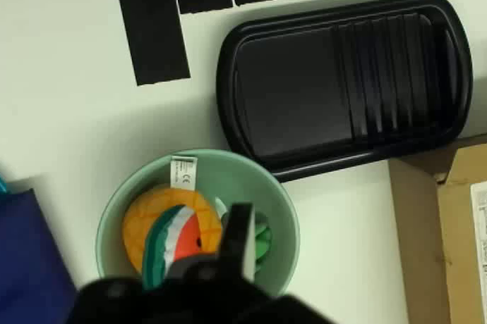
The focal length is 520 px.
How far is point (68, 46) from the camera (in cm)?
46.2
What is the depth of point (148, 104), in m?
0.487
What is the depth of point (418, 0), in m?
0.505
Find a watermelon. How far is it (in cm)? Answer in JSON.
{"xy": [167, 246], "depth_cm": 38.6}
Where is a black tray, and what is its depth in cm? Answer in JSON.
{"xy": [289, 99], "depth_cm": 50.6}
